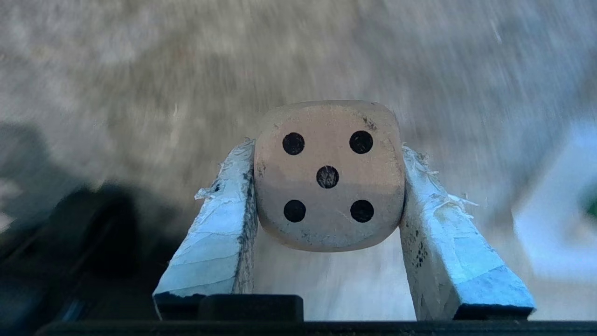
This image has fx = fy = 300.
Operator: What distance separates the point at (x=554, y=232) from the camera (centimetres)?
Robot: 46.0 centimetres
Operator: If you measured from the camera, how much farther would the point at (x=126, y=133) be than the point at (x=82, y=29) (centimetres)?
Robot: 6.3 centimetres
Operator: ok so the point at (x=573, y=296) and the point at (x=537, y=198), which one is further away from the camera in this shot
Robot: the point at (x=573, y=296)
Operator: How far back from the lens is the point at (x=157, y=194) (centimetres)?
Robot: 46.8 centimetres
Operator: Give the depth of the point at (x=465, y=67) relative to the camera. Report lengths in centimetres.
Robot: 35.0 centimetres
Operator: Let me check the distance from the point at (x=82, y=29) to the point at (x=465, y=67). Report lengths in centimetres.
Robot: 45.5 centimetres
